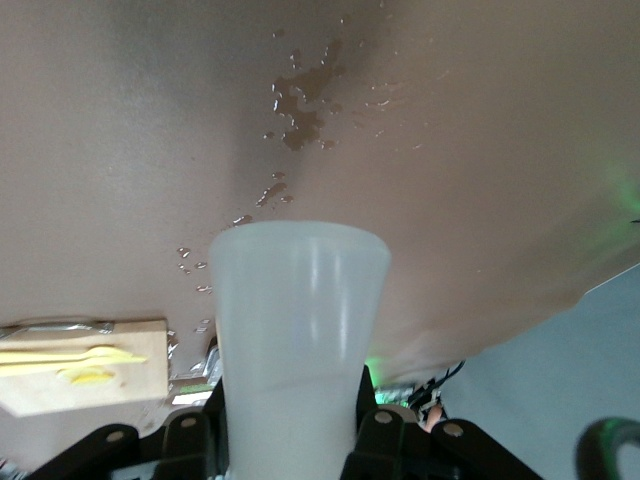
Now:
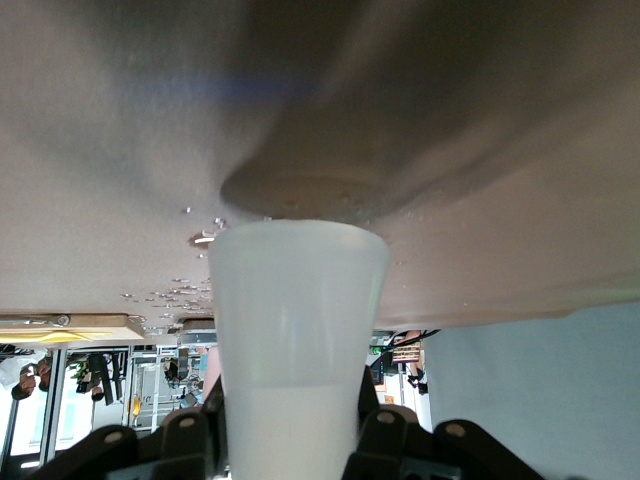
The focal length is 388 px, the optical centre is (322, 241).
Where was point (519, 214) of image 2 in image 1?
[496, 31]
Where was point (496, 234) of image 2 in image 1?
[485, 73]
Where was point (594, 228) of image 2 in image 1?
[552, 57]
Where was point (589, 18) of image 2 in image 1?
out of view
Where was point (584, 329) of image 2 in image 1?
[602, 348]
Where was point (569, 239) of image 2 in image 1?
[539, 83]
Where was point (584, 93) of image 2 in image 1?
out of view
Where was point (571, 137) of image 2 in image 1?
out of view
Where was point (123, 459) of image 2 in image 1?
on the gripper
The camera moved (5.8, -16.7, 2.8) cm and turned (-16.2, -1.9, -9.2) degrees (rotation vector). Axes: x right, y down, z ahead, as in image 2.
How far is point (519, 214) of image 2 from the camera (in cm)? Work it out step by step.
Match in image 1: (496, 31)
Lens distortion: small
Corrected for the turn = (496, 31) rotated by (16.2, 1.9, 9.2) degrees = (602, -104)
Disparity in y = -104 - 214 = -318 px
Pixels from centre = -104 - 241 = -345 px
Depth = (focal length * move down - pixels from centre * move ahead) / disparity = (388 * (-16.7) - (-345) * 2.8) / (-318) = (-6479.6 - (-966)) / (-318) = -5513.6 / (-318) = 17.3 cm
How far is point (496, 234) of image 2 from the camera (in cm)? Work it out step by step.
Match in image 1: (485, 73)
Lens distortion: small
Corrected for the turn = (485, 73) rotated by (16.2, 1.9, 9.2) degrees = (571, -46)
Disparity in y = -46 - 234 = -280 px
Pixels from centre = -46 - 241 = -287 px
Depth = (focal length * move down - pixels from centre * move ahead) / disparity = (388 * (-16.7) - (-287) * 2.8) / (-280) = (-6479.6 - (-803.6)) / (-280) = -5676 / (-280) = 20.3 cm
